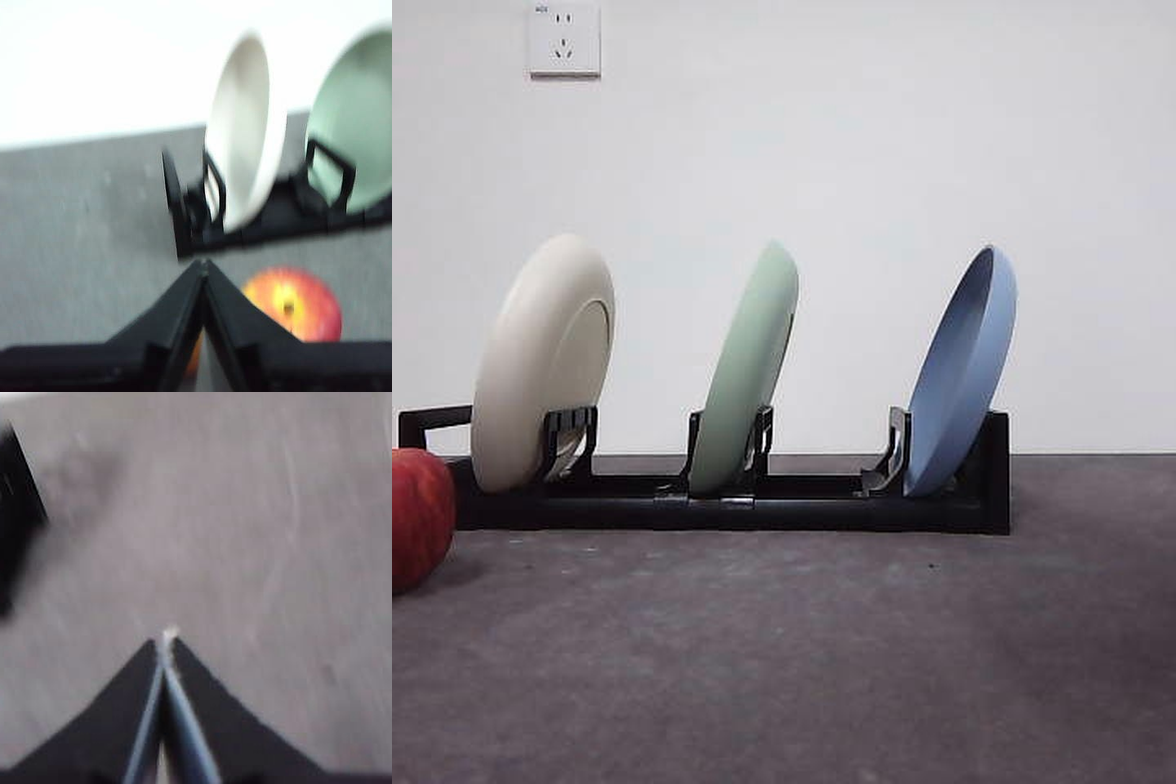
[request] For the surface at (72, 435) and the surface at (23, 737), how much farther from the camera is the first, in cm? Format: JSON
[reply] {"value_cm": 29.0}
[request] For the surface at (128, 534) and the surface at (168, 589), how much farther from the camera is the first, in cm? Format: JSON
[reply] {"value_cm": 5.8}
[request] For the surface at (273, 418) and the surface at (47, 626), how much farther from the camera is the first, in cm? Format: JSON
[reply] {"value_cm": 16.7}
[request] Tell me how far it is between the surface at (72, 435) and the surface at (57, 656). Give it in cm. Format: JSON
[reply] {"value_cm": 31.7}
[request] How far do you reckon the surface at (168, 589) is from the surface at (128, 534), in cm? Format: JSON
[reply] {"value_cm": 7.6}
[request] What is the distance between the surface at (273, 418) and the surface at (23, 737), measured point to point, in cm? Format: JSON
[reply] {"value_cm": 35.9}
